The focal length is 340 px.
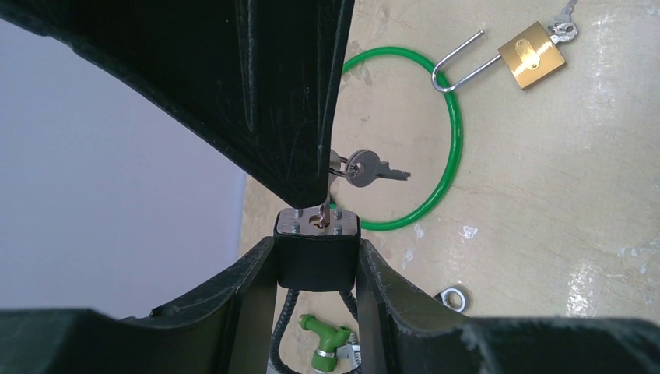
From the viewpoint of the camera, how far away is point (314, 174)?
0.356ft

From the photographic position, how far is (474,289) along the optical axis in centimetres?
39.7

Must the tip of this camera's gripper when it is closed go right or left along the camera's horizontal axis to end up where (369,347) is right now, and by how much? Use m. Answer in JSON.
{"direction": "right", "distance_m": 0.017}

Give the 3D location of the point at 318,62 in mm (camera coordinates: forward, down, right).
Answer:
(91, -35, -5)

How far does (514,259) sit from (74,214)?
688mm

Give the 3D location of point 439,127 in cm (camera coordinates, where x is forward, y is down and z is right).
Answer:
(43.6, -8.2, 13.6)

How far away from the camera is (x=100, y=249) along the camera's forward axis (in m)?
0.61

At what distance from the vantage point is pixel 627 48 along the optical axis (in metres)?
0.31

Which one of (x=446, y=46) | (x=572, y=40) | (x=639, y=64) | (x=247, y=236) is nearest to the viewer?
(x=639, y=64)

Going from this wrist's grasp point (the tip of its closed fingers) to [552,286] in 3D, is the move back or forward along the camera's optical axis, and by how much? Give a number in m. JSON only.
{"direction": "forward", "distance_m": 0.193}

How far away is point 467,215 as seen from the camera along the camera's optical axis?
1.333 ft

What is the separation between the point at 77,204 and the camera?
1.902ft

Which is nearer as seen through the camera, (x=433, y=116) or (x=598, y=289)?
(x=598, y=289)

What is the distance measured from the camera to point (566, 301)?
33.3cm

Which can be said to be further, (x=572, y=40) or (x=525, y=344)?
(x=572, y=40)

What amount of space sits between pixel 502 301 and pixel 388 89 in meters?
0.32

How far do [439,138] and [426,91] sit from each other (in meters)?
0.07

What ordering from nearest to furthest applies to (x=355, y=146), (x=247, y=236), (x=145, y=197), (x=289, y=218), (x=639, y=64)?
(x=289, y=218)
(x=639, y=64)
(x=355, y=146)
(x=145, y=197)
(x=247, y=236)

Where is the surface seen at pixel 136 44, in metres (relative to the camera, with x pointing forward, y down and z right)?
(0.072, -0.032, -0.043)

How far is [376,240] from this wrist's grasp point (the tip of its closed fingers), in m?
0.36

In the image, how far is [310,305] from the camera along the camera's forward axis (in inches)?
23.45

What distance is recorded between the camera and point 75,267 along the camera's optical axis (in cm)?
59.1

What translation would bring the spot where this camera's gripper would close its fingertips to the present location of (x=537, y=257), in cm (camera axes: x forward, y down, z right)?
(20.4, 4.7, 22.3)

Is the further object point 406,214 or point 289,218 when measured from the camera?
point 406,214

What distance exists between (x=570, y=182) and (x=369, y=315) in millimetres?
340

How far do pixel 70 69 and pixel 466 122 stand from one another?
0.62m

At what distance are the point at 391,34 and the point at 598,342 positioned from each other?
1.735ft
